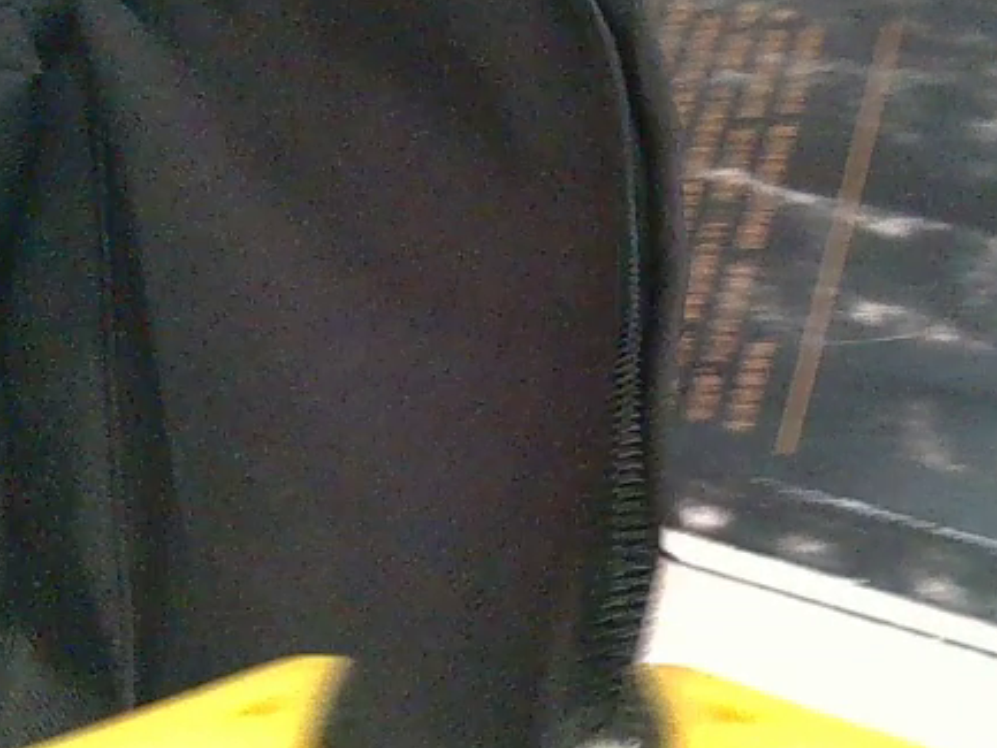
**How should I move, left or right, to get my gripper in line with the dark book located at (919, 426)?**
Confirmed: right.

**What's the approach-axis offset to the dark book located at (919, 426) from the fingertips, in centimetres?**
7.2 centimetres.

